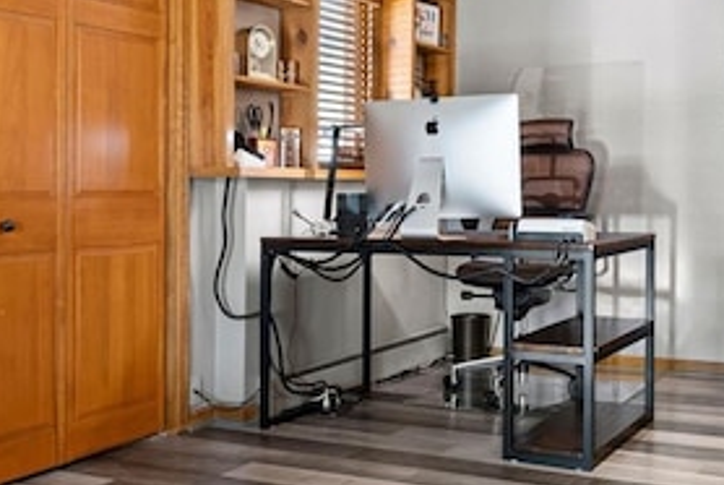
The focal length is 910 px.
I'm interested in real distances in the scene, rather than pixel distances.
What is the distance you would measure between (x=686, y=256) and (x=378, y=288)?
1.69 m

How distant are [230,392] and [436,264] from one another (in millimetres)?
1664

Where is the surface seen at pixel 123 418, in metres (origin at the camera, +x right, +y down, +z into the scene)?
(-0.91, 0.69, 3.88)

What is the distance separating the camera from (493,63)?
17.7 feet

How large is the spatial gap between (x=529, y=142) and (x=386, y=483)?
7.14 ft

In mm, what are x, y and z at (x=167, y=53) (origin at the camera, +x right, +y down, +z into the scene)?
(-791, -799, 3973)

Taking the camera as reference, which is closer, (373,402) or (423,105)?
(423,105)

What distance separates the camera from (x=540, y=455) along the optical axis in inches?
128

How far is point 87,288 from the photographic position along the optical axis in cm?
372

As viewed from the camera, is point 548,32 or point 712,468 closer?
point 712,468

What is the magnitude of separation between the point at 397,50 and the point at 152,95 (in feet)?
5.41

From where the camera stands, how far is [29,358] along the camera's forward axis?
3532 millimetres

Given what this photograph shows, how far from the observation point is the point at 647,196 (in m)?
4.90

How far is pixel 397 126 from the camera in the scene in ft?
11.8

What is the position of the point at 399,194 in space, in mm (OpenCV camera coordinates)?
(158, -192, 3598)

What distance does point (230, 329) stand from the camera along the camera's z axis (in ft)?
13.7

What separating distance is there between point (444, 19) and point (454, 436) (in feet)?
9.06

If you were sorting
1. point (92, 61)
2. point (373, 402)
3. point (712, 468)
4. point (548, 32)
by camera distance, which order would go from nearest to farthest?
1. point (712, 468)
2. point (92, 61)
3. point (373, 402)
4. point (548, 32)

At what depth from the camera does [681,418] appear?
3810 mm

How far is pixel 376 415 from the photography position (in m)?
4.14

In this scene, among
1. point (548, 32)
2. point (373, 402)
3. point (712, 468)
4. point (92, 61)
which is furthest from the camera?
point (548, 32)

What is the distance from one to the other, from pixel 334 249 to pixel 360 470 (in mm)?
857

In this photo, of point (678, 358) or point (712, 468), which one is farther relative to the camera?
point (678, 358)
